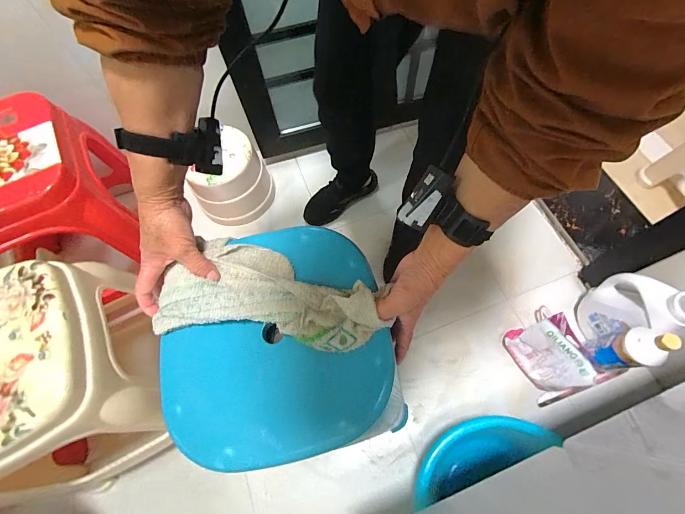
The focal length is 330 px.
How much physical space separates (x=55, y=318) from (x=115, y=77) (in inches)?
14.95

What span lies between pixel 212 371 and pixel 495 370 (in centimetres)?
71.9

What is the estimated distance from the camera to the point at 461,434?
64.9 centimetres

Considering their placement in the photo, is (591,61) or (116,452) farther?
(116,452)

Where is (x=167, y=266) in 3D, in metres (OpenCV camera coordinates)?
(-0.229, 0.013, 0.425)

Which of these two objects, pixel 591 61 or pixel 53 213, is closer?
pixel 591 61

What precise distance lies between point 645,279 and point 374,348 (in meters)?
0.663

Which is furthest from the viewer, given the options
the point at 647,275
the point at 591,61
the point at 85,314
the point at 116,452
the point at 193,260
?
the point at 116,452

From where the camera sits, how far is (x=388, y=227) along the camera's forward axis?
3.366 ft

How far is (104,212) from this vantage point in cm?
70.4

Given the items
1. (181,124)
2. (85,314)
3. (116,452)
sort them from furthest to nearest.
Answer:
(116,452) > (85,314) > (181,124)

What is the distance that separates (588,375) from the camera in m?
0.693

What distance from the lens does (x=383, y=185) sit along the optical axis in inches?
40.95

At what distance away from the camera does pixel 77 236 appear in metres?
1.098

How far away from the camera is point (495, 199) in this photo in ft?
1.064

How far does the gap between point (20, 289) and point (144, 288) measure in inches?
10.31

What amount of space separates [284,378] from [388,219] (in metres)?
0.721

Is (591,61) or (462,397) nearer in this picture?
(591,61)

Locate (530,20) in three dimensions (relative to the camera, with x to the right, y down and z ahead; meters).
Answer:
(0.130, -0.164, 0.225)

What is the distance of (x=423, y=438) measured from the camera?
2.633 ft

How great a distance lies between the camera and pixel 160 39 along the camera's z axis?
0.286 meters

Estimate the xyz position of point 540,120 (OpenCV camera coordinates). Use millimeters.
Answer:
(151, -104, 248)

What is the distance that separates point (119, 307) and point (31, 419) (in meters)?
0.439
